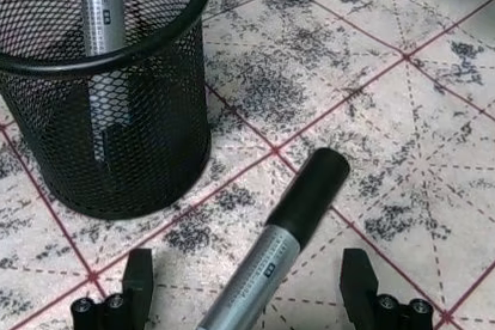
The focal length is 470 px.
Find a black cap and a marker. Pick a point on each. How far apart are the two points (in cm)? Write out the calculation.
Black cap: pixel (306, 199), depth: about 20.0 cm
Marker: pixel (293, 221), depth: about 19.3 cm
Gap across the image: about 1.0 cm
Depth gap = 20.0 - 19.3 = 0.7 cm
Distance = sqrt(gap across the image^2 + depth gap^2) = sqrt(1.0^2 + 0.7^2) = 1.2 cm
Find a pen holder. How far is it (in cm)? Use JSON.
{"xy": [14, 13], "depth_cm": 19.7}
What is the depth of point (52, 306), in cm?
18.7
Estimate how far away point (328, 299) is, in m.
0.189
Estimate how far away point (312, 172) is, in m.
0.208
